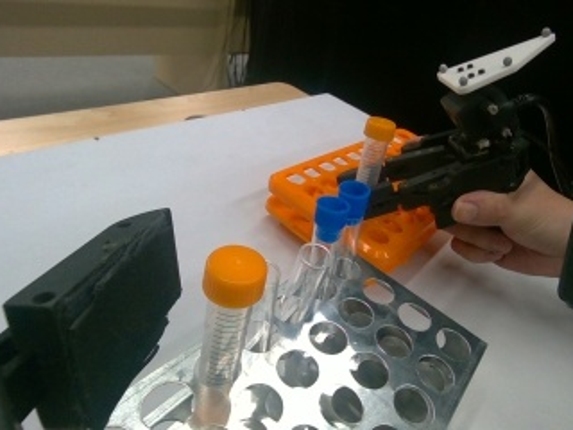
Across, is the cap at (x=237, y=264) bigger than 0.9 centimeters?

Yes

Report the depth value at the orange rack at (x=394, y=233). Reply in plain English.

About 31.0 centimeters.

